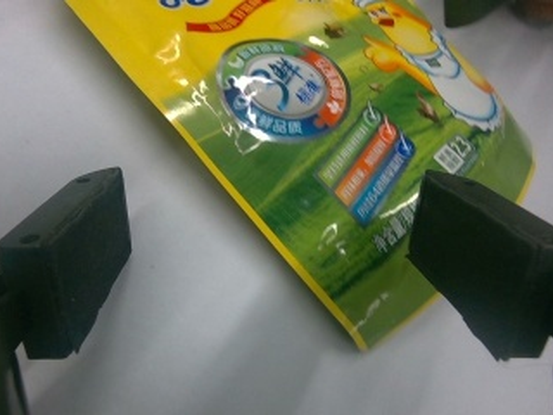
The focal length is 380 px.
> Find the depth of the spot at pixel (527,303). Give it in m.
0.069 m.
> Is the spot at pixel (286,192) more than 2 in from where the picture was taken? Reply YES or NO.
YES.
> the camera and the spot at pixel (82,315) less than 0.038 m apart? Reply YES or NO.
NO.
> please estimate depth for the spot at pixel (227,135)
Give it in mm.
108 mm.
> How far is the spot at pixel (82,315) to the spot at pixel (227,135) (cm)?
6.3 cm.
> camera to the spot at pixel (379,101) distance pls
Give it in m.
0.126 m.
